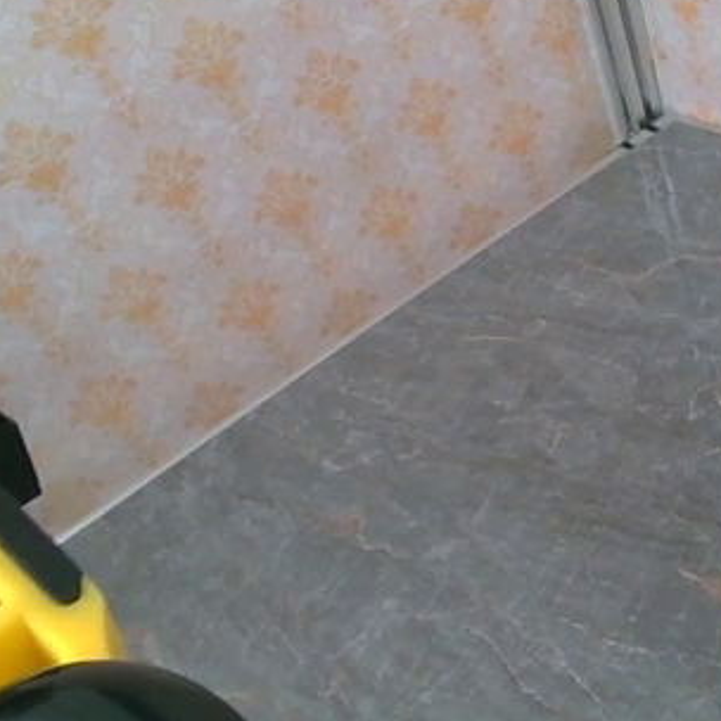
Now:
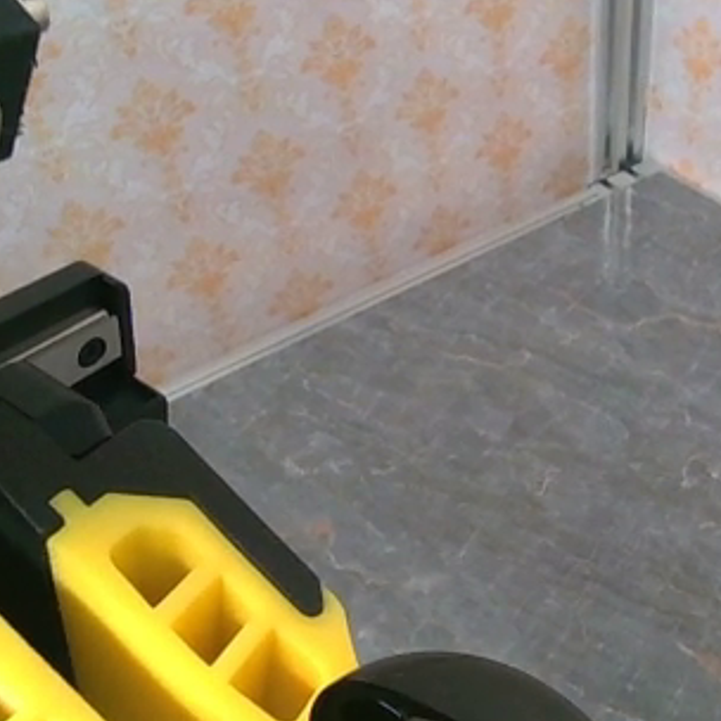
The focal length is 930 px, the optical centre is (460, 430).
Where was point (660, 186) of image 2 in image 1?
[675, 134]
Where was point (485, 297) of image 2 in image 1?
[504, 278]
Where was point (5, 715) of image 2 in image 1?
moved
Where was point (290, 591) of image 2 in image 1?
moved
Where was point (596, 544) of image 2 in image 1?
[603, 488]
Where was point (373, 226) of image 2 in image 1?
[403, 235]
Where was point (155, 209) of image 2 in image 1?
[191, 259]
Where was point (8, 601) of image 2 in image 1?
moved
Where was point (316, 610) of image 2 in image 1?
moved
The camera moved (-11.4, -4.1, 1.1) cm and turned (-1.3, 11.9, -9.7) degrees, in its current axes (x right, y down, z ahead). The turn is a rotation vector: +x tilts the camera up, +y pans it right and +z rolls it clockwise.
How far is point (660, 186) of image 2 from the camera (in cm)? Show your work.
In image 1: (675, 134)
Lens distortion: small
With the camera's turn undone = (675, 134) rotated by (1.3, -11.9, 9.7) degrees = (527, 144)
Disparity in x = 527 - 660 = -133 px
Pixels from centre = 527 - 460 = 67 px
Depth = (focal length × move right - pixels from centre × move ahead) / disparity = (930 × (-11.4) - 67 × 1.1) / (-133) = (-10602 - 73.7) / (-133) = -10675.7 / (-133) = 80.3 cm
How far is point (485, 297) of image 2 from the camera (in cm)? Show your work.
In image 1: (504, 278)
Lens distortion: small
With the camera's turn undone = (504, 278) rotated by (1.3, -11.9, 9.7) degrees = (338, 248)
Disparity in x = 338 - 485 = -147 px
Pixels from centre = 338 - 460 = -122 px
Depth = (focal length × move right - pixels from centre × move ahead) / disparity = (930 × (-11.4) - (-122) × 1.1) / (-147) = (-10602 - (-134.2)) / (-147) = -10467.8 / (-147) = 71.2 cm
